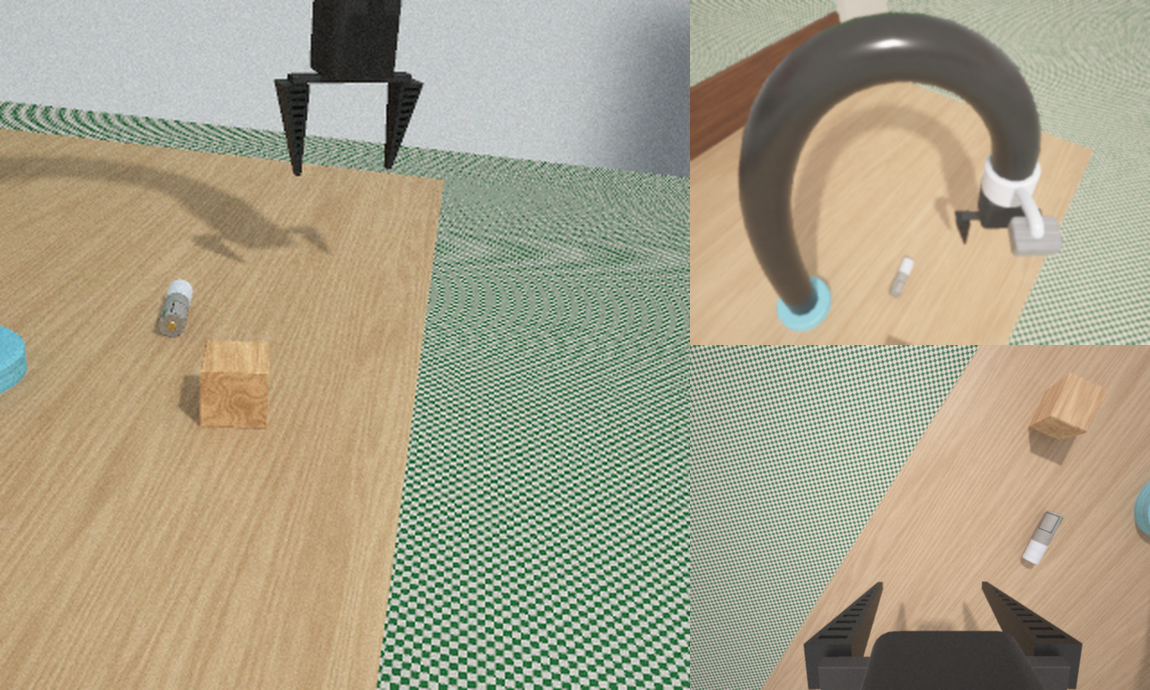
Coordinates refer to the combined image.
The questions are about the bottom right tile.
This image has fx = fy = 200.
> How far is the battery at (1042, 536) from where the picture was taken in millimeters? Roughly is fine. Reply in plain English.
255 mm from the camera.
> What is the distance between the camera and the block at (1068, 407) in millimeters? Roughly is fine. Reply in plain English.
203 mm or so.
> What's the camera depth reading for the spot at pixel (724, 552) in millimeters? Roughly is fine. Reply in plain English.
1232 mm from the camera.
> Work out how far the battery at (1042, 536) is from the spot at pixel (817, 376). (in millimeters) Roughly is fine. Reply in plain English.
Straight line: 1297 mm.
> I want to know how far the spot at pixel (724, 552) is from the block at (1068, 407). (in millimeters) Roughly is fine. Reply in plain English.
1747 mm
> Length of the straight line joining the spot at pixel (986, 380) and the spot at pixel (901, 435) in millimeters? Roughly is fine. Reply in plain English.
913 mm or so.
